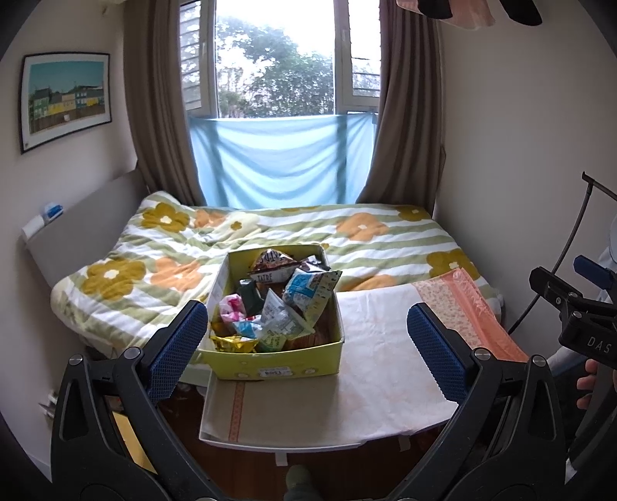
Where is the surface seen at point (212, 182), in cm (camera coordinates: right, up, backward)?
(-73.0, 41.0, -168.1)

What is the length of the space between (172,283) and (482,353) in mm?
1078

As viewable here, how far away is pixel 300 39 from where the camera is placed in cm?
124.7

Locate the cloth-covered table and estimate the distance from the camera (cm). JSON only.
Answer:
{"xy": [386, 389], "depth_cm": 38.1}

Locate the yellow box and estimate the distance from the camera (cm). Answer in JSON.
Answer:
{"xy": [278, 364], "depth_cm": 36.2}

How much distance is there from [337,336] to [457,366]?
1.194 ft

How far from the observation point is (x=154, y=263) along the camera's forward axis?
936mm

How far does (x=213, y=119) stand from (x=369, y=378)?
173.3cm

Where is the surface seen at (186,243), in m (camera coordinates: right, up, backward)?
(-0.645, -0.040, -1.148)

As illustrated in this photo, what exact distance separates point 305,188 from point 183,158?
3.045 ft

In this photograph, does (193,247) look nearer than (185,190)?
Yes

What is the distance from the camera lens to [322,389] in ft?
1.299

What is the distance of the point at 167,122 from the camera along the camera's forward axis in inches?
49.08

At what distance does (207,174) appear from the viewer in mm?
1643

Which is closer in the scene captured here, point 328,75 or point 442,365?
point 442,365

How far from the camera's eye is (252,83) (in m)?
1.388

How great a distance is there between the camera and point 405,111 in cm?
131.3

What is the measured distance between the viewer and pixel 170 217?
4.103ft

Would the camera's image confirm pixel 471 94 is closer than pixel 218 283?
No
